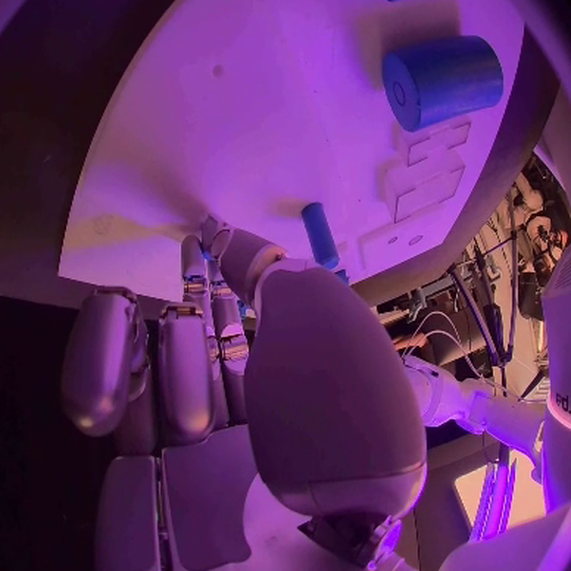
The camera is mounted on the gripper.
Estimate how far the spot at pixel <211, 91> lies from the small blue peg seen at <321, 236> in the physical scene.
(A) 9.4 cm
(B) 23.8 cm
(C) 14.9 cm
A
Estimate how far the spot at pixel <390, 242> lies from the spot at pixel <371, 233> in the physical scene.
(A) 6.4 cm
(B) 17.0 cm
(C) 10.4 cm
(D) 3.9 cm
D
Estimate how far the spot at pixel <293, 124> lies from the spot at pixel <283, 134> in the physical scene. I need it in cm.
0.7 cm
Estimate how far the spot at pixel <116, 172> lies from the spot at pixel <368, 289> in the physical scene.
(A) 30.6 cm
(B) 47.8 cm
B
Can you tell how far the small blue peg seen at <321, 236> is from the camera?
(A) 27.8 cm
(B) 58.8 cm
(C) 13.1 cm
C
